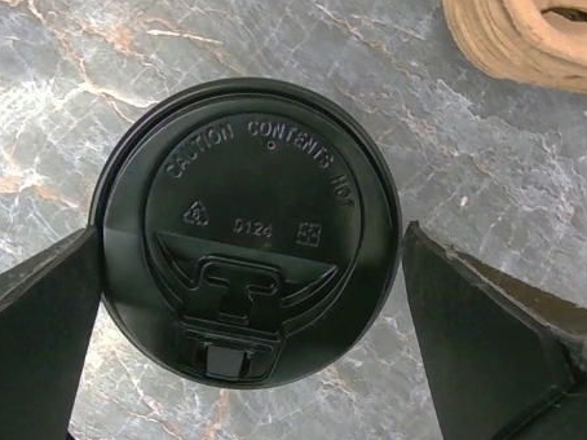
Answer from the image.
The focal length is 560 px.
How far into the scene is the black lid at x=247, y=219, counting from the camera? Reply in plain English.
Answer: The range from the camera to the black lid at x=247, y=219 is 14.7 cm.
how wide the black lid at x=247, y=219 is? Reply in plain English.
Answer: From the image, the width of the black lid at x=247, y=219 is estimated at 8.0 cm.
